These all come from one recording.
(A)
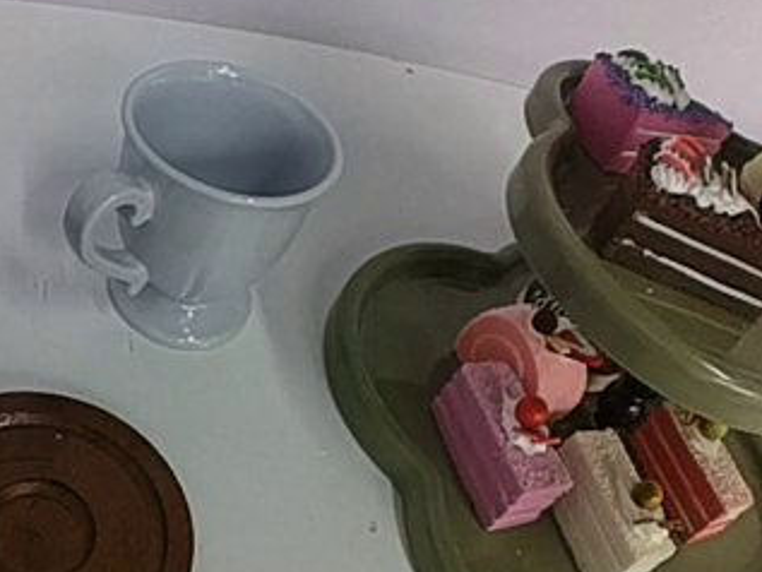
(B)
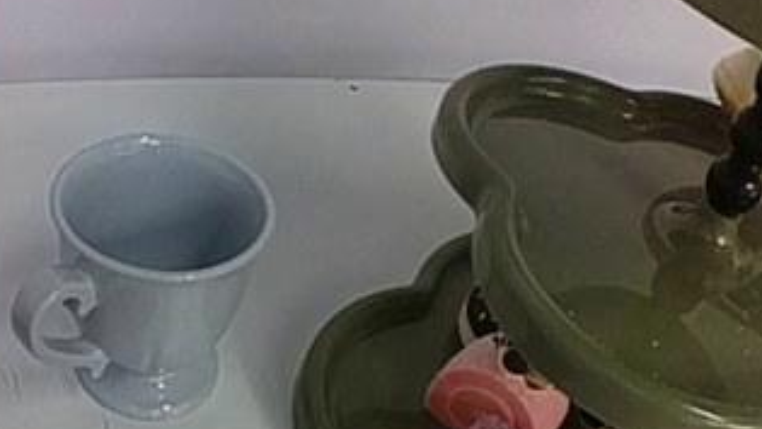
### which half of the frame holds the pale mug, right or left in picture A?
left

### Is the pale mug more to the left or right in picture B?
left

